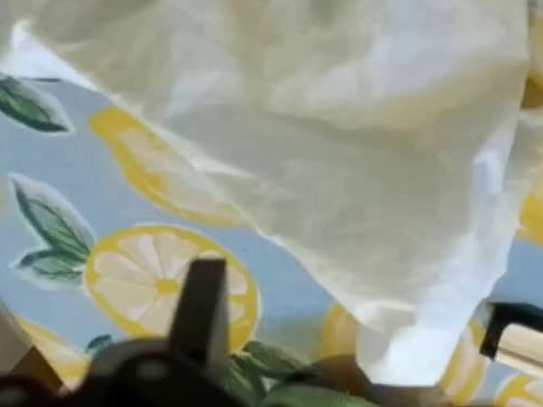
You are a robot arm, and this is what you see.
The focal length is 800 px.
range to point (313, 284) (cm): 31.8
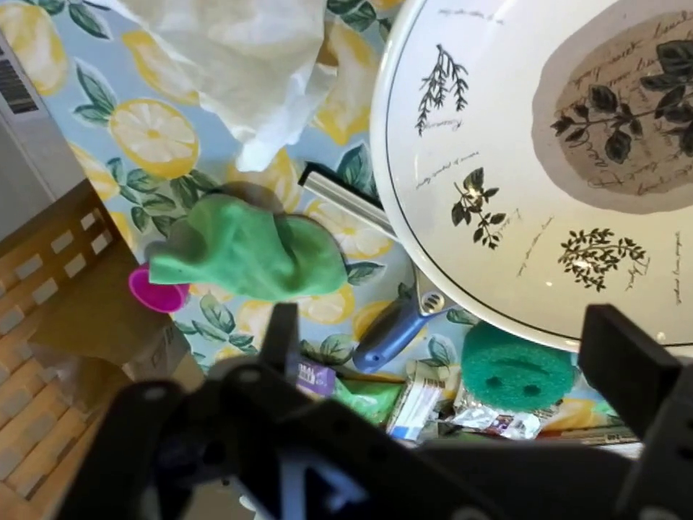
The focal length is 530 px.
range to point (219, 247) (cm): 46.6
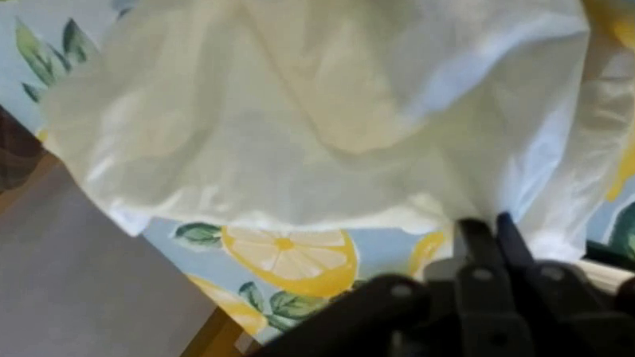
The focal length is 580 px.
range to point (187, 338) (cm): 154.1
